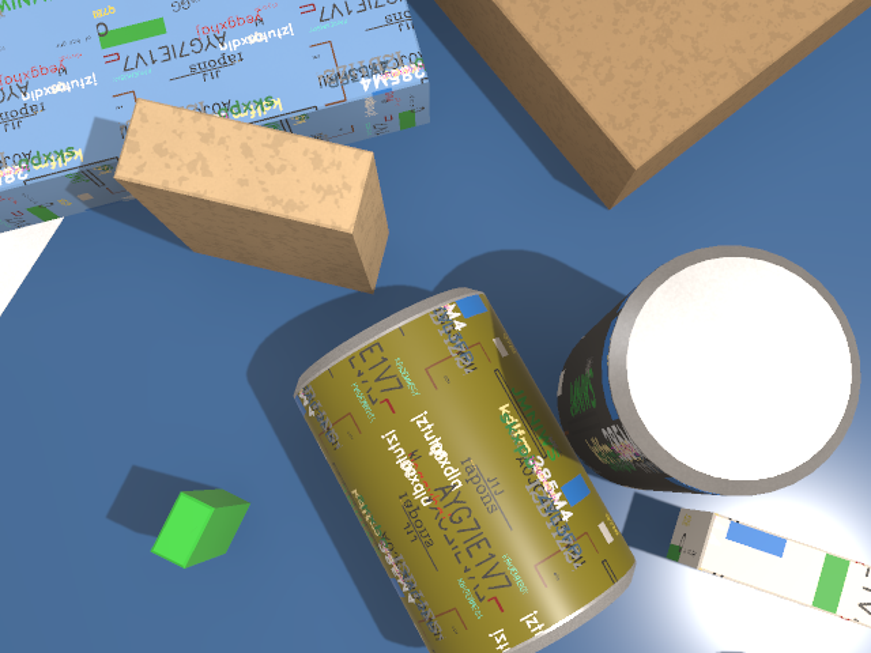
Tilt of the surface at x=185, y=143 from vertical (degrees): 90
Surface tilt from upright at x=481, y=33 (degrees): 0
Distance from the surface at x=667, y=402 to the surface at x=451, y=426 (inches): 3
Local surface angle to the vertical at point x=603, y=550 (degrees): 43
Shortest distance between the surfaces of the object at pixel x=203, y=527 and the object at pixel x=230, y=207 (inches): 3
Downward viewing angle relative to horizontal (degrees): 82
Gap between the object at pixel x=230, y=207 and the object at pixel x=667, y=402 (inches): 3
